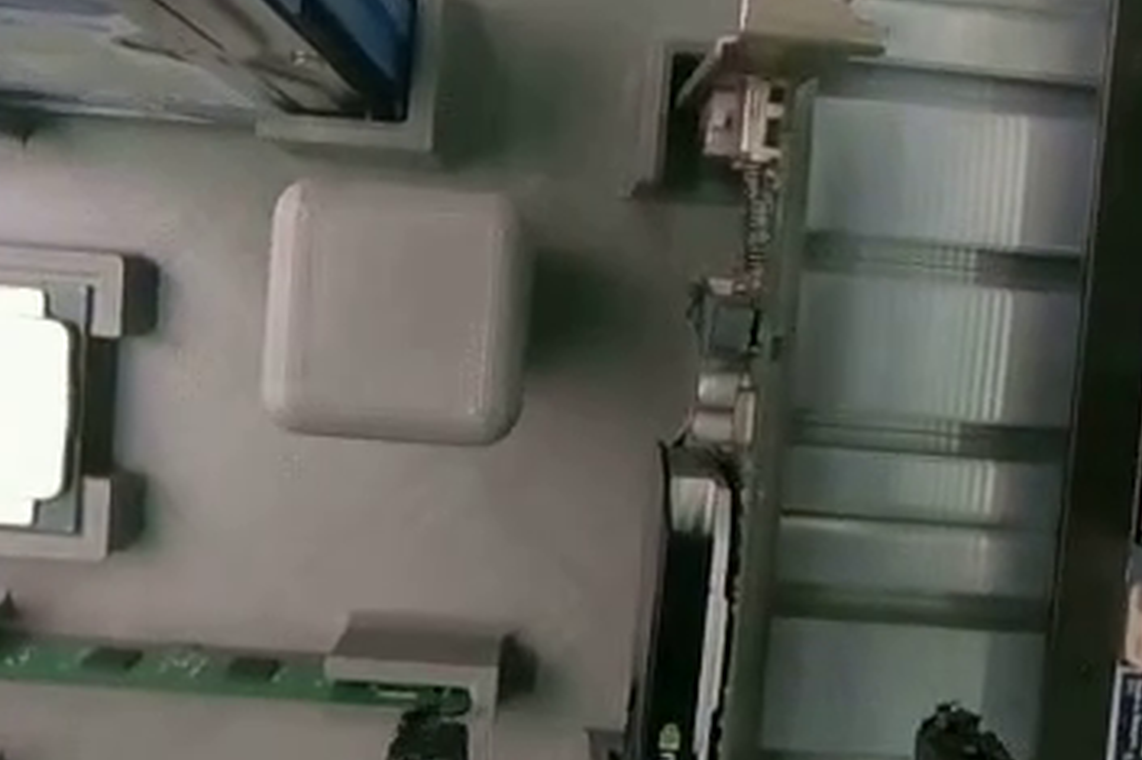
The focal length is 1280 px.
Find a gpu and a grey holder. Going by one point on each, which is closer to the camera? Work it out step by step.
Gpu: at (703, 548), depth ≈ 20.9 cm
Grey holder: at (396, 321), depth ≈ 14.1 cm
Comparison: 14.1 < 20.9
Closer to the camera: grey holder
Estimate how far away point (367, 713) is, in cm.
28.1
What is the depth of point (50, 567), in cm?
27.9
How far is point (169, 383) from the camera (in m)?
0.279
